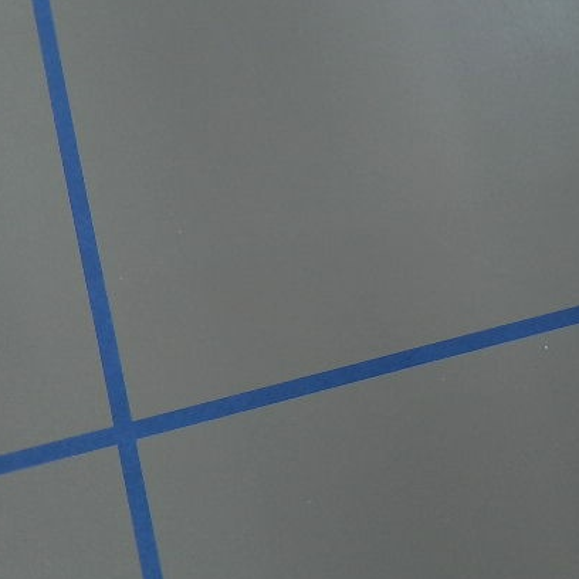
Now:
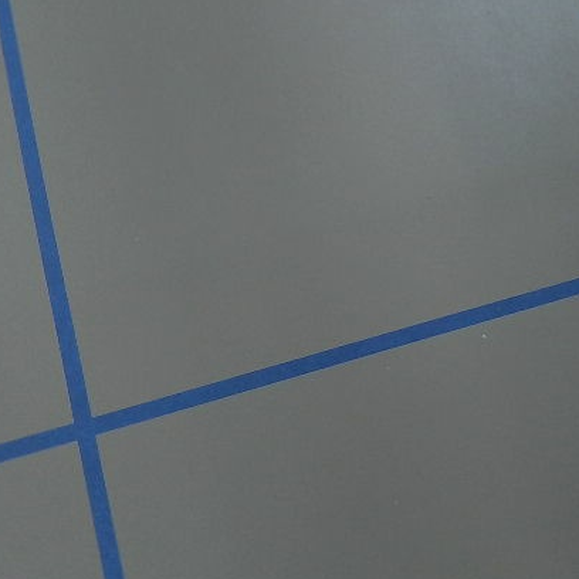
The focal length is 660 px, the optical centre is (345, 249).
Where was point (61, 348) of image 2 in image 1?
[100, 347]
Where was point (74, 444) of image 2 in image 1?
[114, 449]
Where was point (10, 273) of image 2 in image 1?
[46, 266]
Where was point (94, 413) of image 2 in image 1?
[134, 417]
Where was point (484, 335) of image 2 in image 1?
[545, 346]
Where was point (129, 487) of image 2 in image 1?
[171, 494]
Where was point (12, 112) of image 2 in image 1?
[45, 90]
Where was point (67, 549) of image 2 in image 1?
[107, 556]
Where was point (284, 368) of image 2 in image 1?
[333, 375]
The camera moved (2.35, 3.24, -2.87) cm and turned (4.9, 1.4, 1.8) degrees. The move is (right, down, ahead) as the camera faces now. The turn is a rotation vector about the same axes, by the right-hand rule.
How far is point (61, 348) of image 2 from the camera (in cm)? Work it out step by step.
In image 1: (100, 347)
Lens distortion: small
Without the rotation = (100, 347) rotated by (-4.9, -1.4, -1.8) degrees = (81, 415)
Disparity in y = 415 - 348 = 67 px
Pixels from centre = 415 - 249 = 166 px
Depth = (focal length * move down - pixels from centre * move ahead) / disparity = (660 * 3.24 - 166 * (-2.87)) / 67 = (2138.4 - (-476.42)) / 67 = 2614.82 / 67 = 39.0 cm
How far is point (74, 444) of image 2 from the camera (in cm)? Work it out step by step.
In image 1: (114, 449)
Lens distortion: small
Without the rotation = (114, 449) rotated by (-4.9, -1.4, -1.8) degrees = (96, 522)
Disparity in y = 522 - 444 = 78 px
Pixels from centre = 522 - 249 = 273 px
Depth = (focal length * move down - pixels from centre * move ahead) / disparity = (660 * 3.24 - 273 * (-2.87)) / 78 = (2138.4 - (-783.51)) / 78 = 2921.91 / 78 = 37.5 cm
